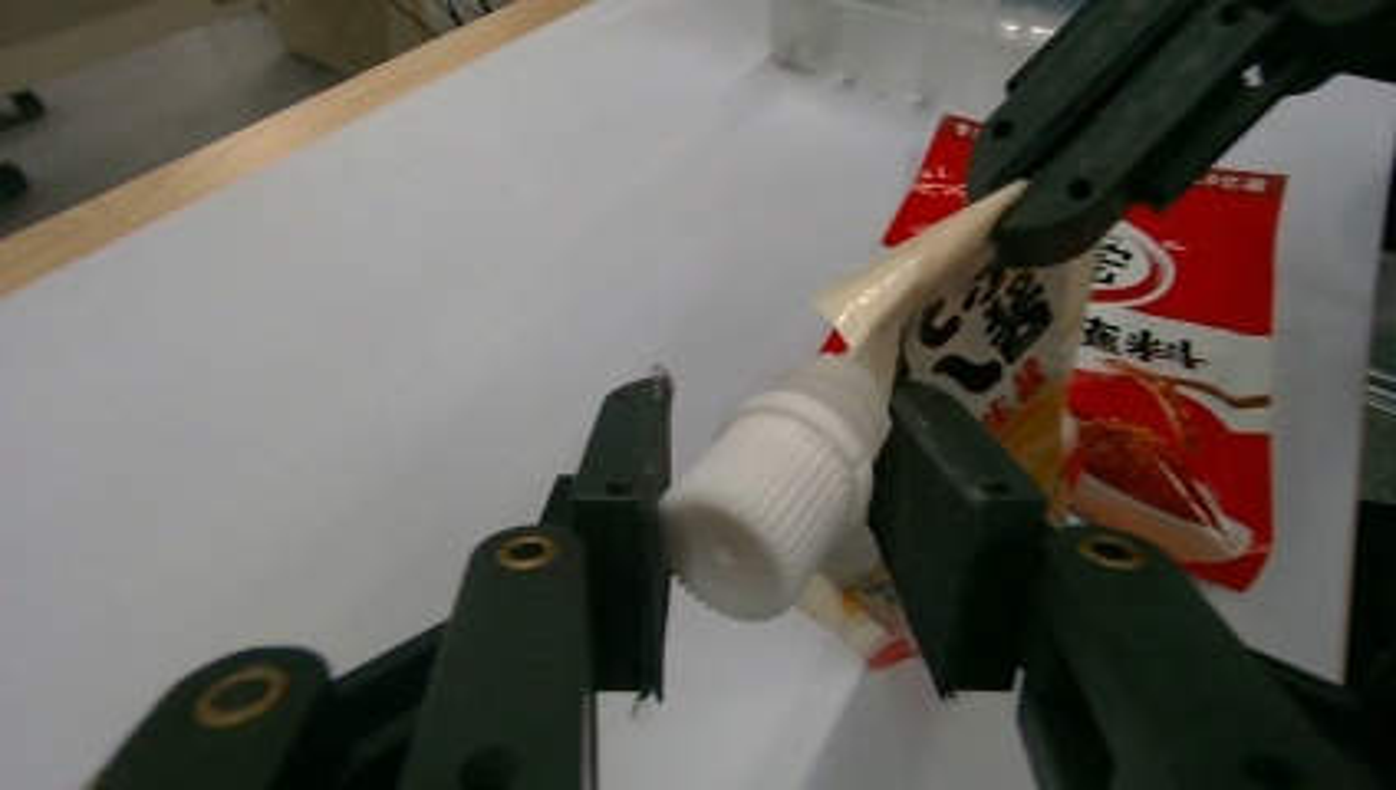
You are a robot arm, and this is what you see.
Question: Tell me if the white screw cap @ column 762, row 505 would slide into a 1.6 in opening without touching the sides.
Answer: yes

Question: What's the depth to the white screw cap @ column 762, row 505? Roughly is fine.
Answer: 3 in

